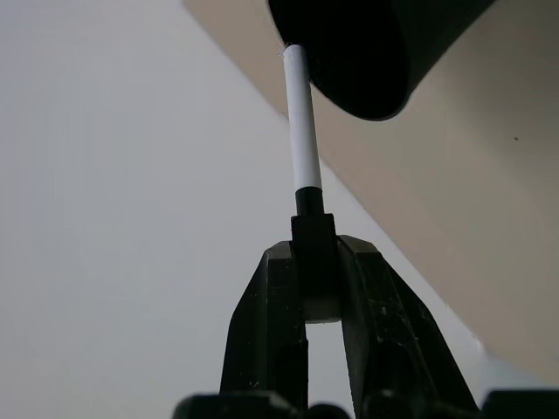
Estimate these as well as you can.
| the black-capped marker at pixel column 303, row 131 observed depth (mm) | 108 |
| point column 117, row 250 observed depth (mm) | 576 |
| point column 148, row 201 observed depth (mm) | 593 |
